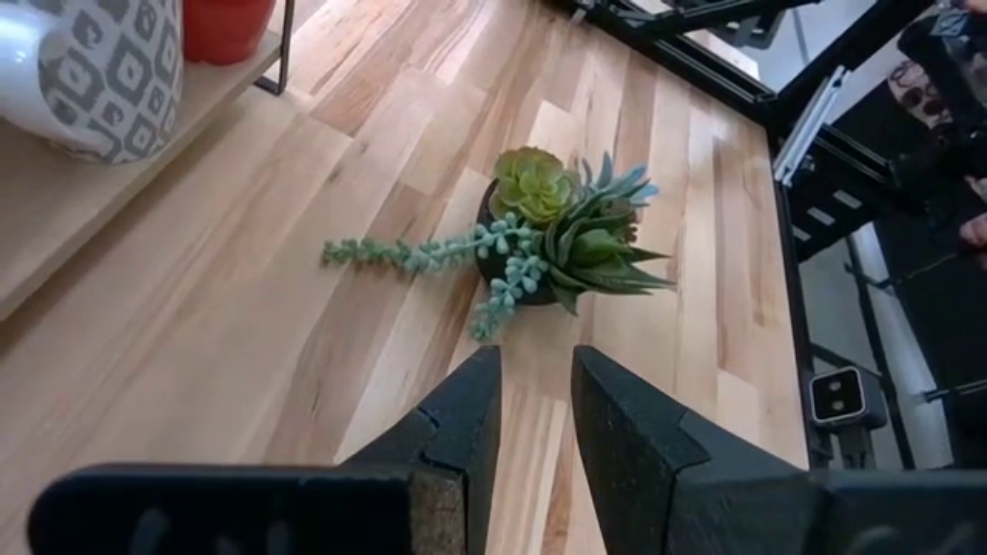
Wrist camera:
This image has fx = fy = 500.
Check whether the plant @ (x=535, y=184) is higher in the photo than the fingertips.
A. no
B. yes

B.

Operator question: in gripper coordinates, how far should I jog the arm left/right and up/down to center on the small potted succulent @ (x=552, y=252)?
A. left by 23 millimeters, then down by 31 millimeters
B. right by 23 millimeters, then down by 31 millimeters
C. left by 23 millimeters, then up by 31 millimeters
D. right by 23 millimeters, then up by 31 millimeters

B.

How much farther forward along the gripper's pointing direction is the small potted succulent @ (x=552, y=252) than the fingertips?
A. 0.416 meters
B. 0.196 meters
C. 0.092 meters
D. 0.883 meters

B.

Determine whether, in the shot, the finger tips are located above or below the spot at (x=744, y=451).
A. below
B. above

B.

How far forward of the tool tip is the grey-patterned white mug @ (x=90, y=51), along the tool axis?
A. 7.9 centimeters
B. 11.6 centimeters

B.

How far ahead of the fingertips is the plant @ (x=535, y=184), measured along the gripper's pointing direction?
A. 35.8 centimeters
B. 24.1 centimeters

B.

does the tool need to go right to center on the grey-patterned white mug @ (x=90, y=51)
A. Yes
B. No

B.

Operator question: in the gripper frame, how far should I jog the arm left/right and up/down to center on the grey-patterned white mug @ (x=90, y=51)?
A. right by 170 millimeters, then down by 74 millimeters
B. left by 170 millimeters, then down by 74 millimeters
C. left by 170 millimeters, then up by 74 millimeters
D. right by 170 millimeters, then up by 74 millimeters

C.

